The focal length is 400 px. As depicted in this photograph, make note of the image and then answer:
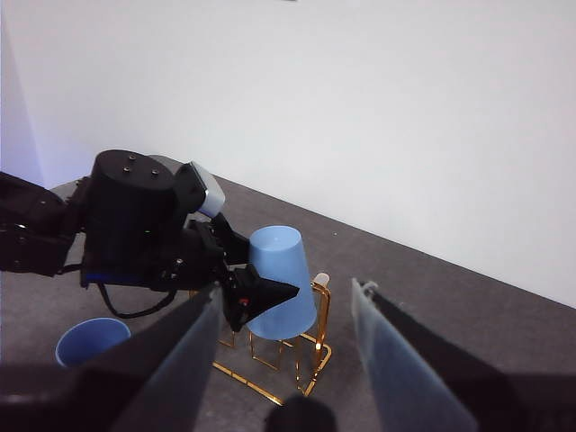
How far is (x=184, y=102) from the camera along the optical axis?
1.04 metres

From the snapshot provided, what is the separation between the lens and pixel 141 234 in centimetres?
33.1

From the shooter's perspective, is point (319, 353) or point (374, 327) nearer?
point (374, 327)

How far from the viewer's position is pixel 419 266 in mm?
852

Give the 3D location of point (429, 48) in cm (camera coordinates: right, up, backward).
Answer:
(23.5, 29.1, -71.1)

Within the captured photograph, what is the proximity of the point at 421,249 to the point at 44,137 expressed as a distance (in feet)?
4.27

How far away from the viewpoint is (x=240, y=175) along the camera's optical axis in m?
1.07

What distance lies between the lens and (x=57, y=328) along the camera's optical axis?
629 millimetres

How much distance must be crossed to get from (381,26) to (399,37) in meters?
0.04

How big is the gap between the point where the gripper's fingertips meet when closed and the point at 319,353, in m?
0.50

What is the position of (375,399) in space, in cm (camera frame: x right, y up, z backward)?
(2.2, -5.0, -11.1)

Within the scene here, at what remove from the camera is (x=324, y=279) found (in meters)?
0.56

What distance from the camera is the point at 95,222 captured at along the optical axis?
31.9cm

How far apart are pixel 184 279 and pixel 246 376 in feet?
0.95

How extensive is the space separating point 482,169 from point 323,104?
34.1 centimetres

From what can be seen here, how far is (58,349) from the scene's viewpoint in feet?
1.56

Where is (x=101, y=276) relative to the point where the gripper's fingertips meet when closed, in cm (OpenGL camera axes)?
(-16.1, -2.2, -21.4)

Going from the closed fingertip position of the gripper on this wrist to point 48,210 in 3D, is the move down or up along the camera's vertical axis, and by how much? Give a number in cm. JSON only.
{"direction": "up", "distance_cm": 3.3}

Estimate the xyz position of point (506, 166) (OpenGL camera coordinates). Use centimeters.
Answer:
(38.1, 8.8, -73.7)

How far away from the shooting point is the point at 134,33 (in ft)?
3.33

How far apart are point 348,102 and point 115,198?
61.5 cm

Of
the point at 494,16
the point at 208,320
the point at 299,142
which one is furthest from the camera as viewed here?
the point at 299,142

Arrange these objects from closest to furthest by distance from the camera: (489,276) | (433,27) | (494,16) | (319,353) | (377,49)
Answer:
(319,353) → (494,16) → (433,27) → (377,49) → (489,276)

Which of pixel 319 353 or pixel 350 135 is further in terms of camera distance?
pixel 350 135

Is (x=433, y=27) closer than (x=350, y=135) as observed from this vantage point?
Yes

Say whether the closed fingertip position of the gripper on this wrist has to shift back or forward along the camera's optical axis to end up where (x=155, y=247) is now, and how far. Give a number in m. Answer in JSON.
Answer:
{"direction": "forward", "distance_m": 0.225}

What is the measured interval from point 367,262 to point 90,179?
24.61 inches
